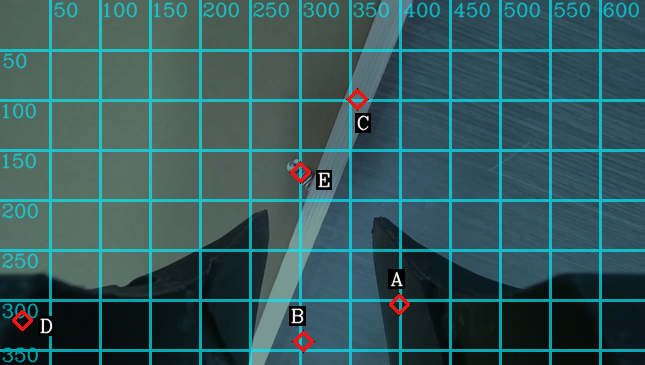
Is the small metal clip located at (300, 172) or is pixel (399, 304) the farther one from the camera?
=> the small metal clip located at (300, 172)
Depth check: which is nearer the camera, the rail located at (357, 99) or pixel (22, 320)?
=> pixel (22, 320)
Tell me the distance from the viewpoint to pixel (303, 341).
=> 25.4 cm
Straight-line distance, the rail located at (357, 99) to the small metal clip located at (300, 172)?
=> 5.6 cm
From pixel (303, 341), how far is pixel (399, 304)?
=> 18.7 cm
